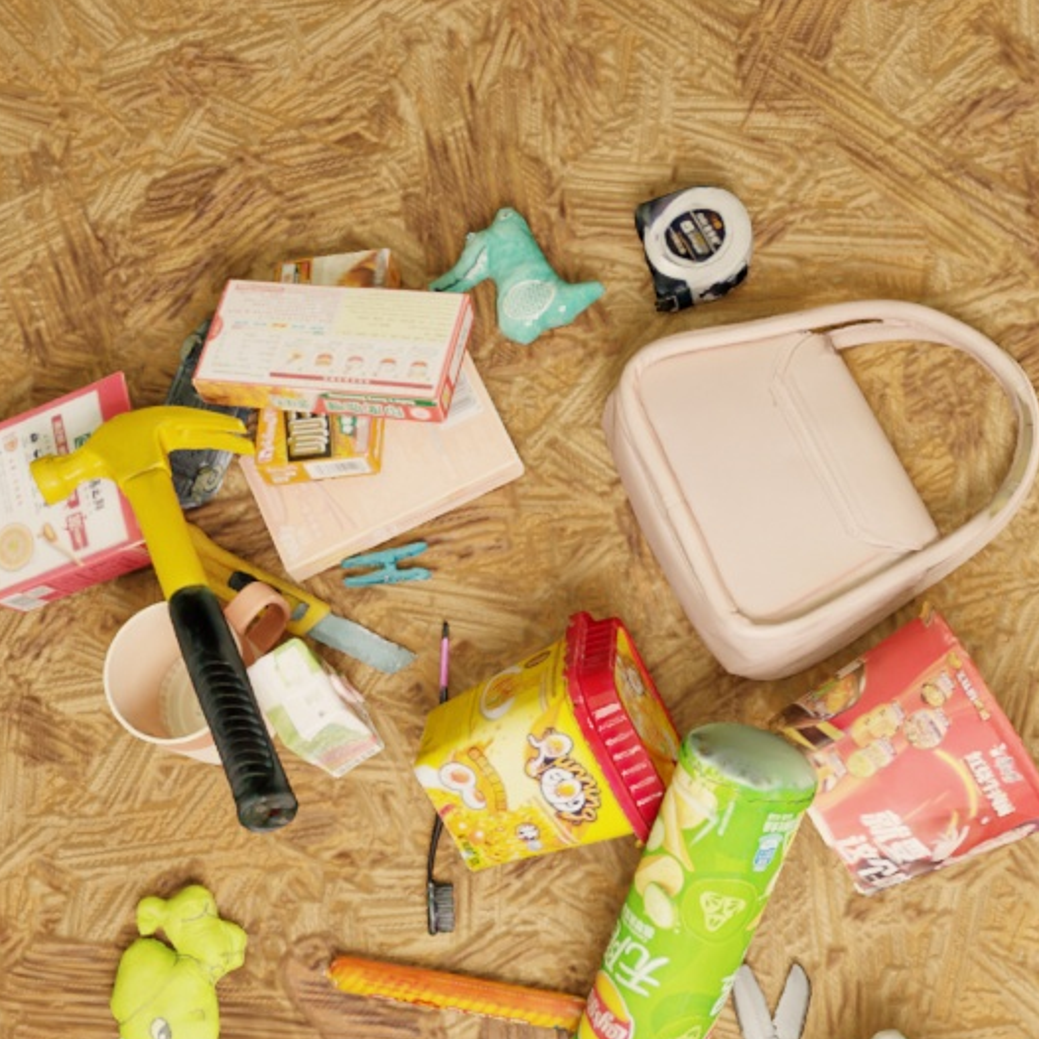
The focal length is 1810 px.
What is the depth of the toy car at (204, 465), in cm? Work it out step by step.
Edge pixels: (202, 324), (217, 493)
Actual size ≈ 10.7 cm
Apparent size = √((217 − 202)² + (493 − 324)²) = 170 px
Depth = focal length × actual size / apparent size = 1810 × 10.7 / 170 = 113.9 cm
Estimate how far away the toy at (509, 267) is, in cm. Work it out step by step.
Edge pixels: (468, 234), (571, 322)
Actual size ≈ 8.3 cm
Apparent size = √((571 − 468)² + (322 − 234)²) = 135 px
Depth = focal length × actual size / apparent size = 1810 × 8.3 / 135 = 111.3 cm
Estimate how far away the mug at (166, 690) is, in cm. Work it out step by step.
Edge pixels: (260, 582), (170, 753)
Actual size ≈ 11.4 cm
Apparent size = √((260 − 170)² + (753 − 582)²) = 193 px
Depth = focal length × actual size / apparent size = 1810 × 11.4 / 193 = 106.9 cm
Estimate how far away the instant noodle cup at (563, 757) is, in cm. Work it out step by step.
Edge pixels: (438, 816), (661, 696)
Actual size ≈ 14.1 cm
Apparent size = √((661 − 438)² + (816 − 696)²) = 253 px
Depth = focal length × actual size / apparent size = 1810 × 14.1 / 253 = 100.9 cm
